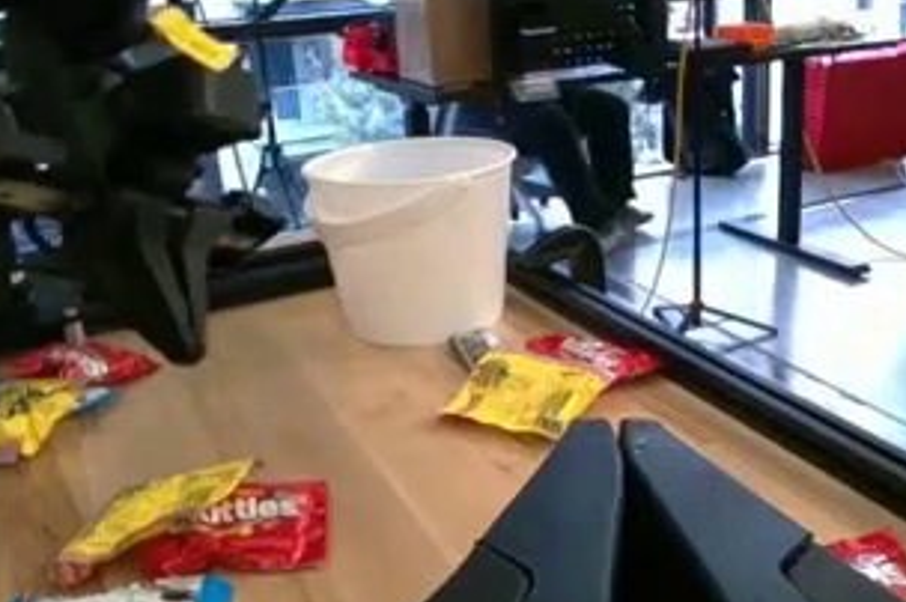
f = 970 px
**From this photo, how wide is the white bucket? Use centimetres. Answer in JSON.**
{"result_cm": 12.0}

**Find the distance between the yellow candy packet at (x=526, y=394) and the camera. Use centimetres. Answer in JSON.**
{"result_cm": 54.1}

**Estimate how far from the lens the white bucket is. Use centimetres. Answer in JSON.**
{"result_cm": 59.8}

